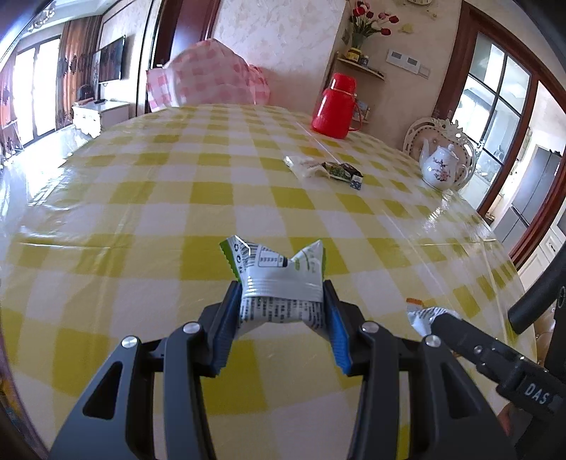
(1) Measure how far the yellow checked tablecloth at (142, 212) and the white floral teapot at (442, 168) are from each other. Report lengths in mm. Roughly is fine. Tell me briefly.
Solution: Straight line: 782 millimetres.
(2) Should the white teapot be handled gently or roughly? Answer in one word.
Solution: Gently
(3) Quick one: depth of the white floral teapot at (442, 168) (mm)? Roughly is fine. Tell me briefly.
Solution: Close to 544 millimetres.
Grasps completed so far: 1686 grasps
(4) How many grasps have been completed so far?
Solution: So far, 1686 grasps have been completed.
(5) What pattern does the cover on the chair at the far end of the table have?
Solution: It has a pink and white checked pattern.
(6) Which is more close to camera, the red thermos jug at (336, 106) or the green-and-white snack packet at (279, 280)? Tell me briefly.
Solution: I'd say the green-and-white snack packet.
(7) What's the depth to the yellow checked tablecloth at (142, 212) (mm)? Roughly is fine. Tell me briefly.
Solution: I'd estimate 216 millimetres.
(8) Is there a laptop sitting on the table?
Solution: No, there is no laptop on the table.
